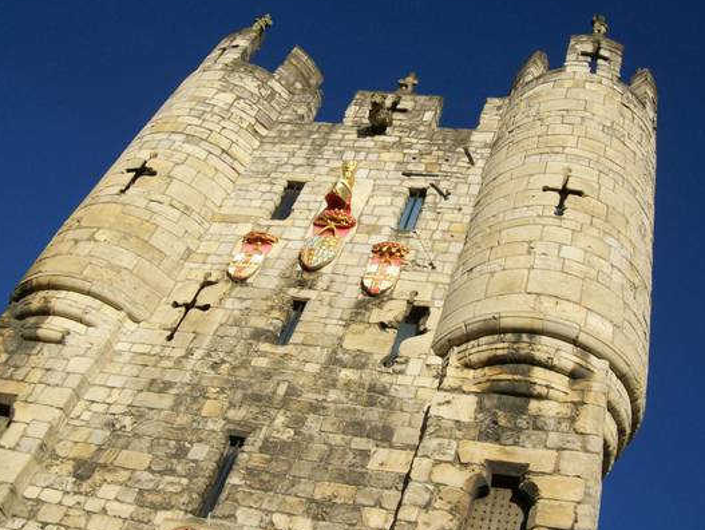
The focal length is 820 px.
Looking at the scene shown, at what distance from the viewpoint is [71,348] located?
962cm

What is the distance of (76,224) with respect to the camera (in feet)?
35.7

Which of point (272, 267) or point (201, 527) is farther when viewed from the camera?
point (272, 267)

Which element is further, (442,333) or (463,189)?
(463,189)

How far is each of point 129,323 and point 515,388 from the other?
4865mm

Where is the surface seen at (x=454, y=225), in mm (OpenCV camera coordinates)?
(1350, -524, 10934)

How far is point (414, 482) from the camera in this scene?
7.42 metres

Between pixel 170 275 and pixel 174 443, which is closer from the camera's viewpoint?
pixel 174 443

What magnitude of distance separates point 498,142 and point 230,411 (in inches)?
217

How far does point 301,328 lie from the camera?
9.84 m

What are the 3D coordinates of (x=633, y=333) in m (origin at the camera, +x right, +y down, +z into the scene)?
(3.00, 0.74, 8.79)

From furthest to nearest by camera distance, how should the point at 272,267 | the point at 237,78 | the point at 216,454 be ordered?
1. the point at 237,78
2. the point at 272,267
3. the point at 216,454

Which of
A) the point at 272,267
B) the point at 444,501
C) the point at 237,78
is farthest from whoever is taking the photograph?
the point at 237,78

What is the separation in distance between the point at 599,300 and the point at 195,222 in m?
5.63

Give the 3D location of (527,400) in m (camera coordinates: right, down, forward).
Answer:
(1.67, 1.29, 7.84)

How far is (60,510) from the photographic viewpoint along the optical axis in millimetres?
8287

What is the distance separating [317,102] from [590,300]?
7.34 m

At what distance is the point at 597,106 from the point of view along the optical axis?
11.3 metres

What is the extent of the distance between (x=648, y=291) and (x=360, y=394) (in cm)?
367

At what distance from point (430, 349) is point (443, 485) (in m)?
2.14

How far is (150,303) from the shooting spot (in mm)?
10378

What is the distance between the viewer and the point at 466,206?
1123 cm

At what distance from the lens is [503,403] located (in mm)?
7870
